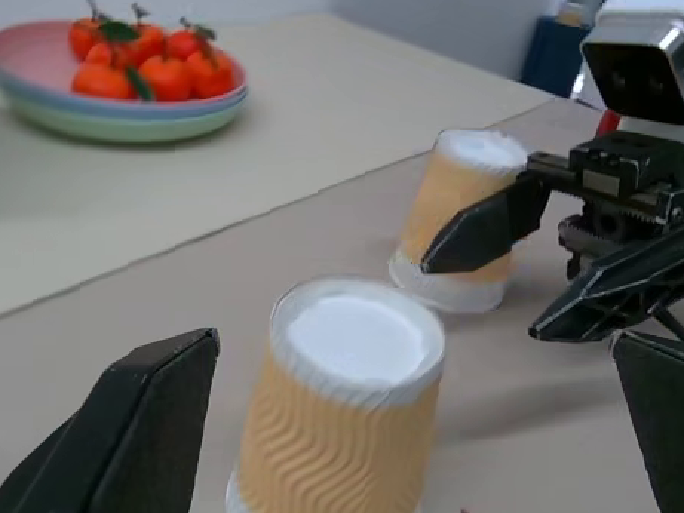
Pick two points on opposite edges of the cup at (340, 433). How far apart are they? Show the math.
Physical size ≈ 5.8 cm
Endpoints: (250, 410), (427, 455)
Size in pixels = √((427 - 250)² + (455 - 410)²) = 183 px
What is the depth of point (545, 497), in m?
0.232
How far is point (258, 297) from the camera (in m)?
0.308
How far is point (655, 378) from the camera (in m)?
0.088
